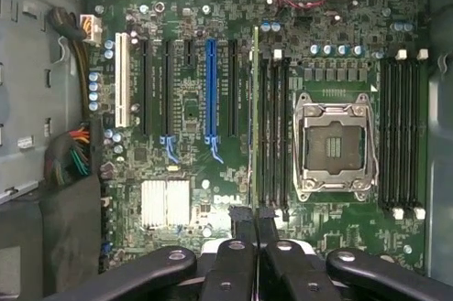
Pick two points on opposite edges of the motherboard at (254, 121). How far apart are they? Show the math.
True span ≈ 30.6 cm
Endpoints: (101, 121), (425, 122)
Span in the image = sqrt((425 - 101)^2 + (122 - 121)^2) = 324 px
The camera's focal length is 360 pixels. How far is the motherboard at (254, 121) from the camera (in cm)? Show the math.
Depth = focal length * true span / span in the image = 360 * 30.6 / 324 = 34.0 cm
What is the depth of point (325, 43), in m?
0.341
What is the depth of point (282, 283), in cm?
8.8
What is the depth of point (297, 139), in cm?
34.1
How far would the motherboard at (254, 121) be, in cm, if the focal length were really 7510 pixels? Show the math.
Depth = focal length * true span / span in the image = 7510 * 30.6 / 324 = 709.3 cm
